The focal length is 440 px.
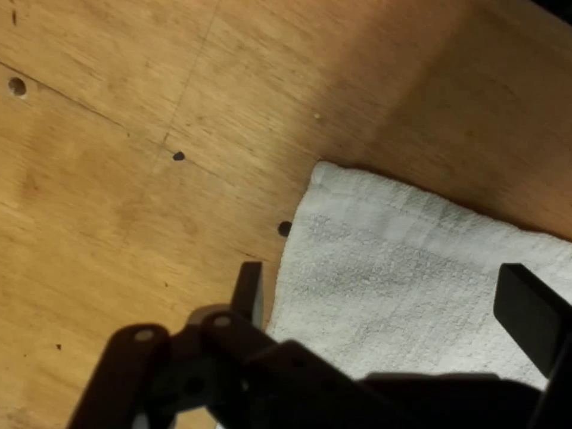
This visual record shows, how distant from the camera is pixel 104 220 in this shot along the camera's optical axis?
0.260 metres

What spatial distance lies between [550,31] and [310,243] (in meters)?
0.155

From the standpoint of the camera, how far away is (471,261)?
242mm

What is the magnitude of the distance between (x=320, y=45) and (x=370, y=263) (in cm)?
12.1

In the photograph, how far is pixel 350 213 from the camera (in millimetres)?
240

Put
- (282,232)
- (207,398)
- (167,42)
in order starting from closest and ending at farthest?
(207,398) → (167,42) → (282,232)

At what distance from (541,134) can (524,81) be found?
0.028 m

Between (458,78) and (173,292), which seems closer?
(458,78)

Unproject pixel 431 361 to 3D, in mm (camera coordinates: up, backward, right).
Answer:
(-93, -272, 91)

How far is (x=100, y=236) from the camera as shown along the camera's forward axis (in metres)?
0.264

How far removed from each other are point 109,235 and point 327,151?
13.9cm

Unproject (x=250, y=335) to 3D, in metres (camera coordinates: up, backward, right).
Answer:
(-0.030, -0.109, -0.009)

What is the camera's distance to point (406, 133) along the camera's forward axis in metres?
0.220

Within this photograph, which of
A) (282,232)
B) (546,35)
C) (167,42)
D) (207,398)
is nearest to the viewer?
(207,398)

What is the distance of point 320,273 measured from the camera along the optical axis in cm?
25.7

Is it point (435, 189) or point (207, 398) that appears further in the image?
point (435, 189)

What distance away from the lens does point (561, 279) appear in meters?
0.239

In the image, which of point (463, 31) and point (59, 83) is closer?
point (463, 31)

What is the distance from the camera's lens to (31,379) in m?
0.314

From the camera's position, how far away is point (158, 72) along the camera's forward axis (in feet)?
0.745

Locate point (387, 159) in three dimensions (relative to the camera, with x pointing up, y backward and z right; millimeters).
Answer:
(29, -226, 53)

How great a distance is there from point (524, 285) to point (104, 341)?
0.261 metres
